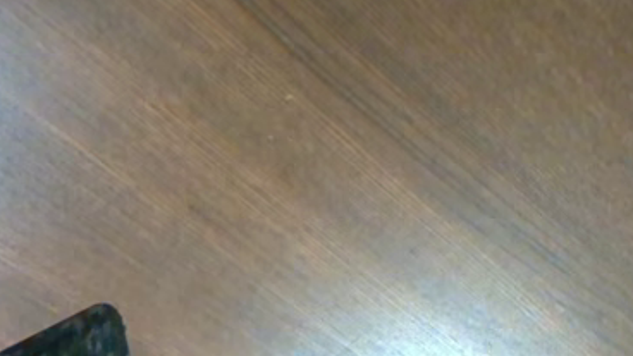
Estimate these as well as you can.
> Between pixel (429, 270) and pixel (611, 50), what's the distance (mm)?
153 mm
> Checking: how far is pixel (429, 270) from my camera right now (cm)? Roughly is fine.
31 cm
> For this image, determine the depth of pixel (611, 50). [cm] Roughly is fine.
26 cm
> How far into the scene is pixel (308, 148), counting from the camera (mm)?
291 mm
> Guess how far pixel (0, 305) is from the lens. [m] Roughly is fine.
0.33 m
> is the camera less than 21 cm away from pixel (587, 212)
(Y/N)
N
